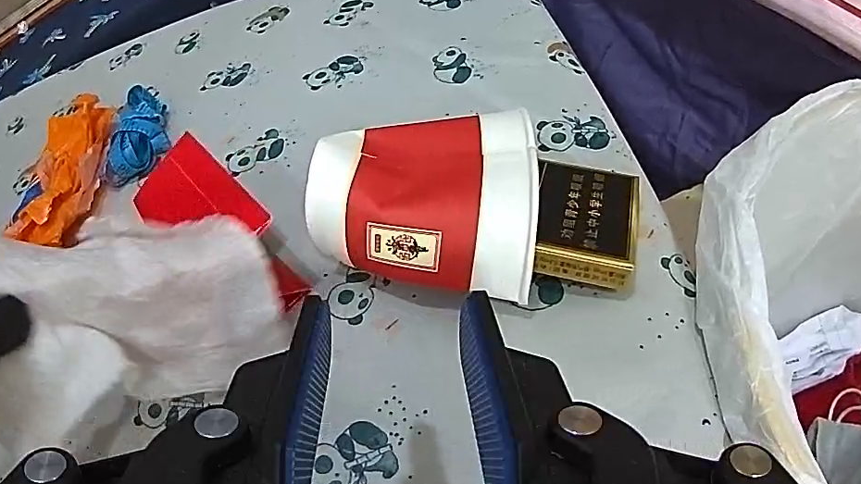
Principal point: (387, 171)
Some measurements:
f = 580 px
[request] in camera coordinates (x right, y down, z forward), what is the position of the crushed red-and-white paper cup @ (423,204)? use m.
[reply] (0.011, 0.011, 0.206)
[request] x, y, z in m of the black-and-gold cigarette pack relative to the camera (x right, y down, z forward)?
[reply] (0.073, 0.013, 0.209)
